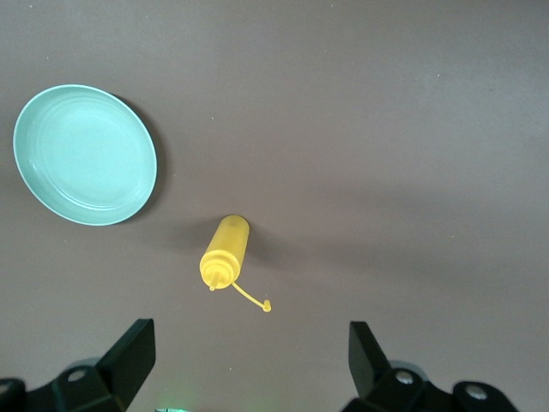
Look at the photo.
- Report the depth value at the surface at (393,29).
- Somewhere near 43.2 centimetres.
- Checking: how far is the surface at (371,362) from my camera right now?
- About 11.4 centimetres from the camera.
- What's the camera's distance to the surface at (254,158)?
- It's 48.6 centimetres away.
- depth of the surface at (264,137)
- I'd say 47.7 centimetres.
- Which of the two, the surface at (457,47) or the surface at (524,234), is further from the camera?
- The surface at (524,234), I'd say.
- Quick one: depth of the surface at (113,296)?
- The camera is 56.1 centimetres from the surface at (113,296).
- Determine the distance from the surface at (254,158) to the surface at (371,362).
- roughly 39.8 centimetres
